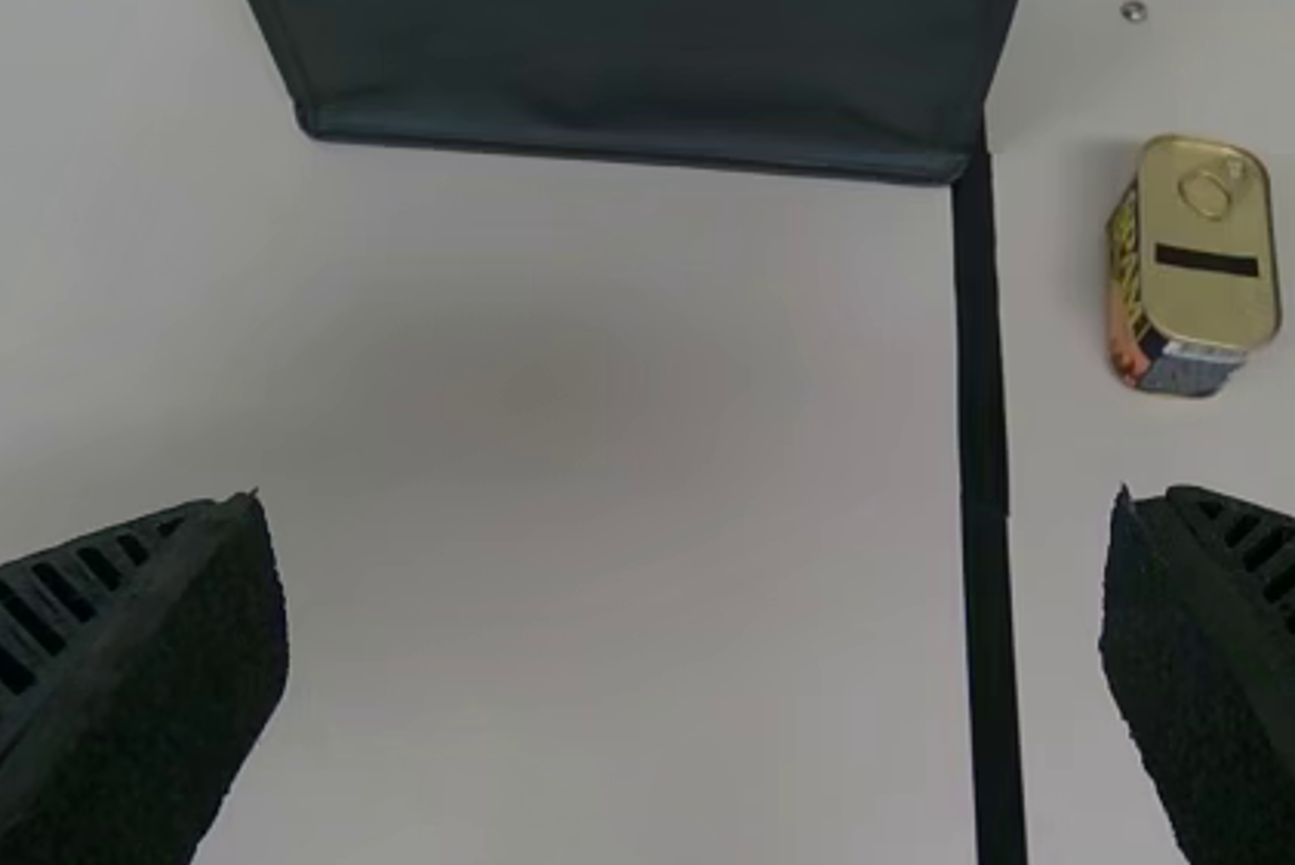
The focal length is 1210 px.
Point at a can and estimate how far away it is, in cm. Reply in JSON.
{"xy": [1191, 247], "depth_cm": 48.2}
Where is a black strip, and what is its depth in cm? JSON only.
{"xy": [979, 343], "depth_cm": 50.8}
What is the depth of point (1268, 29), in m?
0.602
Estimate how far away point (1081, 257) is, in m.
0.532
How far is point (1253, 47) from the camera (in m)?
0.596
